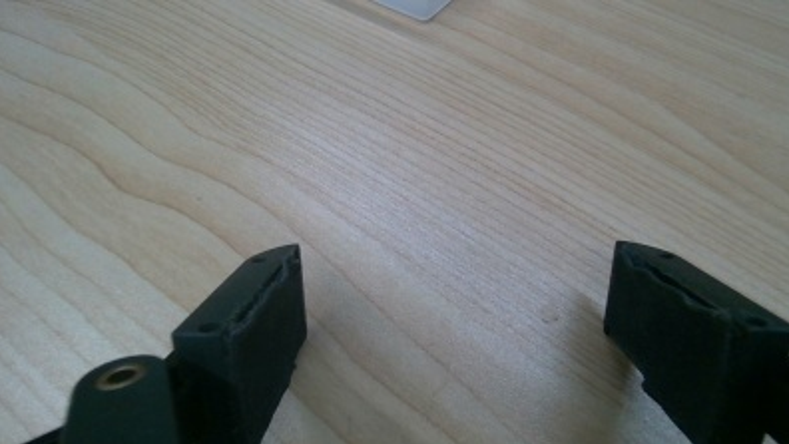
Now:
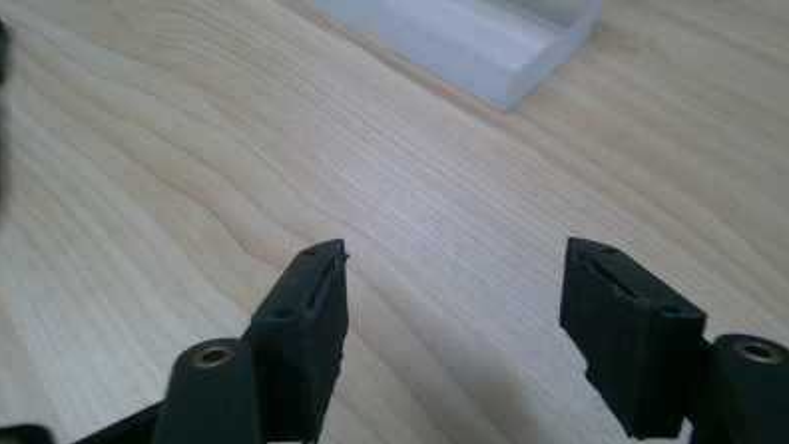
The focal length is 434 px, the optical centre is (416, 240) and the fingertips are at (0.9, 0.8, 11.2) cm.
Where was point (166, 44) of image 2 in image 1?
out of view
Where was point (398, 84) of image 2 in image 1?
[304, 3]
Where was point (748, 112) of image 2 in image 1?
[688, 5]
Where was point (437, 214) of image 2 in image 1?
[360, 135]
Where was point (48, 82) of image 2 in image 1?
out of view
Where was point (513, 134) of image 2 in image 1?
[436, 43]
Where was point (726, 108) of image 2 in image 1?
[665, 3]
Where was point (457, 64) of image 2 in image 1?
out of view
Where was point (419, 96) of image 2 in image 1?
[328, 13]
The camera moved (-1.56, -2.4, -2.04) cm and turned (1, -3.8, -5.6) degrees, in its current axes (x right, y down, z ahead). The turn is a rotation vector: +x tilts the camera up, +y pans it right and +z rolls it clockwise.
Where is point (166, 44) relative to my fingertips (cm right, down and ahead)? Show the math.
Same point in image 1: out of view, so can't triangulate
Depth by eye: about 21.2 cm
Right of the camera: about -12.4 cm
Down from the camera: about -9.7 cm
From the fingertips = (right, down, depth) - fingertips = (-12.4, -9.7, 21.2) - (0.9, 0.8, 11.2) = (-13.3, -10.5, 10.0) cm
Is that point where the fingertips would close? no
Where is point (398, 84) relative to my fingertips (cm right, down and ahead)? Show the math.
Same point in image 1: (304, 3)
Lens distortion: small
With the camera's turn undone = (304, 3) rotated by (-1, 3.8, 5.6) degrees = (358, 8)
Disparity in y = 8 - 84 = -76 px
Pixels from centre = 8 - 240 = -232 px
Depth = (focal length * move down - pixels from centre * move ahead) / disparity = (434 * (-2.4) - (-232) * (-2.04)) / (-76) = (-1041.6 - 473.28) / (-76) = -1514.88 / (-76) = 19.9 cm
Right of the camera = (x - centre x) * depth / focal length = (398 - 416) * 19.9 / 434 = -0.8 cm
Down from the camera = (y - centre y) * depth / focal length = (84 - 240) * 19.9 / 434 = -7.2 cm
From the fingertips = (right, down, depth) - fingertips = (-0.8, -7.2, 19.9) - (0.9, 0.8, 11.2) = (-1.7, -8.0, 8.7) cm
Is that point where the fingertips would close? no
